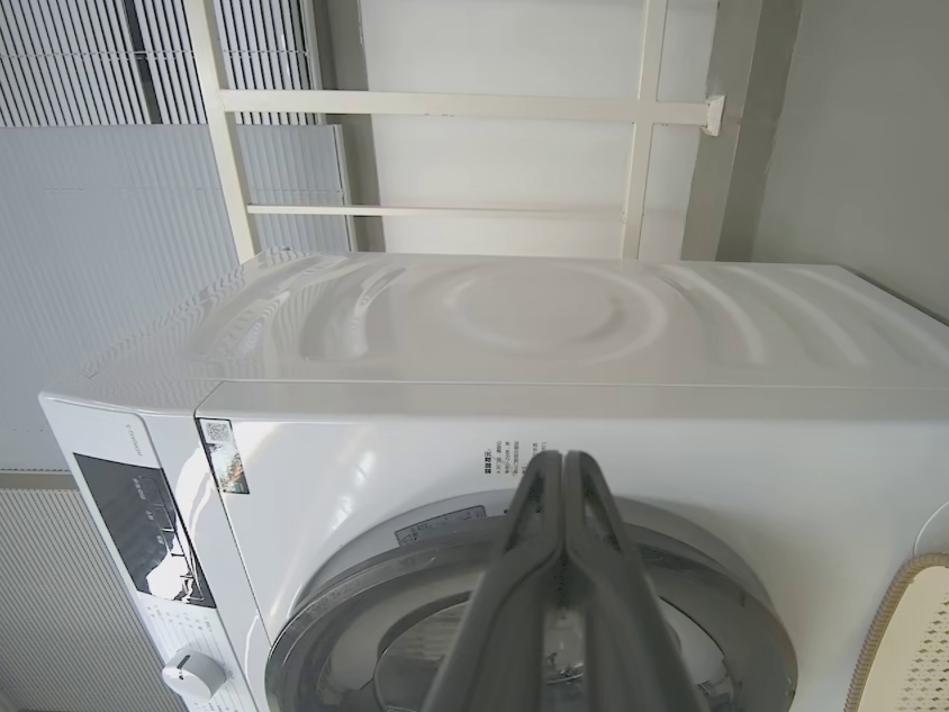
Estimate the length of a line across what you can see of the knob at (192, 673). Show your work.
True size ≈ 4.7 cm
Opposite edges: (173, 656), (215, 693)
Apparent size = √((215 − 173)² + (693 − 656)²) = 56 px
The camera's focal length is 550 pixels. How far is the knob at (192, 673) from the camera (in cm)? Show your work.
Distance = focal length × true size ÷ apparent size = 550 × 4.7 ÷ 56 = 46.2 cm
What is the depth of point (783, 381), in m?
0.421
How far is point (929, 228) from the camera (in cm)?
58.3
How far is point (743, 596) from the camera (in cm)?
38.3
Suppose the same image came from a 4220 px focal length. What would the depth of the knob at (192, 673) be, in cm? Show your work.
Distance = focal length × true size ÷ apparent size = 4220 × 4.7 ÷ 56 = 354.2 cm
